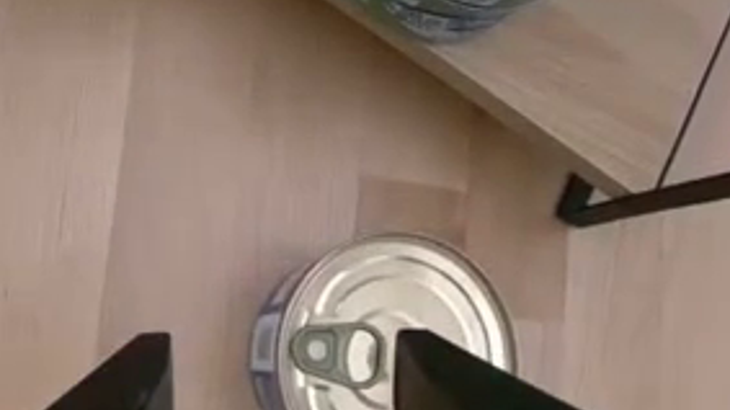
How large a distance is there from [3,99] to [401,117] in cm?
15.5

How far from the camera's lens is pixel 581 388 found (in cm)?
35.9

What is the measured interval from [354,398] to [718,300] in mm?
198

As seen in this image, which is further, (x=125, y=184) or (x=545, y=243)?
(x=545, y=243)

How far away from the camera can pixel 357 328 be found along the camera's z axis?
277mm

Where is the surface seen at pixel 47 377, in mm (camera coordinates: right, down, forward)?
(-108, 59, 269)

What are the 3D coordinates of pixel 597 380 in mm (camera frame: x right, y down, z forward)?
(92, 72, 363)

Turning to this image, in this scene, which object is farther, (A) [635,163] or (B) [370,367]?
(A) [635,163]

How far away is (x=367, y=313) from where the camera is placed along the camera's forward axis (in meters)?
0.280

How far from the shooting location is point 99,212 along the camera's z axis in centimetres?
28.7

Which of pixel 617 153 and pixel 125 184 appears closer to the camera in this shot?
pixel 125 184

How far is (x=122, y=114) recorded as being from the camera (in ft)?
0.973

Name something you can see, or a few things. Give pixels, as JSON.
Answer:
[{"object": "gold-lidded tin", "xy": [377, 364]}]

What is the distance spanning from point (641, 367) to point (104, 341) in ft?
0.732

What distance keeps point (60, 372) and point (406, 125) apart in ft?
0.546

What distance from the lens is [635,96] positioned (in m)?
0.339

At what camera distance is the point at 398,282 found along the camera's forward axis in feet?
0.935

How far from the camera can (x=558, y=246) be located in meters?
0.366
